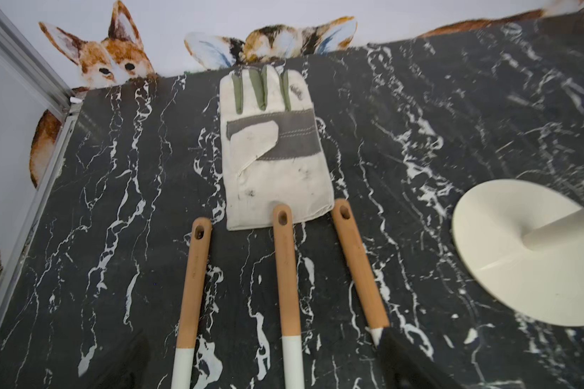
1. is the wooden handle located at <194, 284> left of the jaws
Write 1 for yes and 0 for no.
1
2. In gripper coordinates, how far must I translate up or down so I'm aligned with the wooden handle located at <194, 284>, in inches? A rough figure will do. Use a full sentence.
The up/down offset of the wooden handle located at <194, 284> from the tool axis, in the gripper frame, is 3 inches down.
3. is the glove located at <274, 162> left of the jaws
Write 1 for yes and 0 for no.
0
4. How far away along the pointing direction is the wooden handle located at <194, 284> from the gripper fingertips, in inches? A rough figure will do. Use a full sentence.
Moving straight along its axis, the tool tip reaches the level of the wooden handle located at <194, 284> after 5 inches.
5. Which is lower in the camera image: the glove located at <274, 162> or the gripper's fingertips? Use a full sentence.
In the camera image, the gripper's fingertips appear lower than the glove located at <274, 162>.
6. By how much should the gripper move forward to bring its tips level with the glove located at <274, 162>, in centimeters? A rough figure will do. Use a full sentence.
The along-axis distance from the fingertips to the glove located at <274, 162> works out to 23 centimeters.
